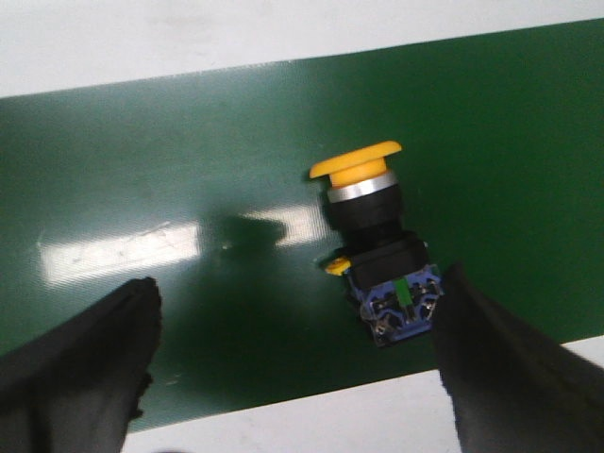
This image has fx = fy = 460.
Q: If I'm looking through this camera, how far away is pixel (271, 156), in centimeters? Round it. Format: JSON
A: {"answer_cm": 21}
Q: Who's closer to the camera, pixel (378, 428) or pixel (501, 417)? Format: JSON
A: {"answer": "pixel (501, 417)"}
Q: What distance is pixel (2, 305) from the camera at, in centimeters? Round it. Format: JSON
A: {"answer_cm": 19}
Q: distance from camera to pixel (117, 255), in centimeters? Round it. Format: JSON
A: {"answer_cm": 20}
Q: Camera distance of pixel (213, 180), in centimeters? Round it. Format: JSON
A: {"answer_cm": 21}
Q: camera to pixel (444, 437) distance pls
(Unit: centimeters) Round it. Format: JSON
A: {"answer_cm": 22}
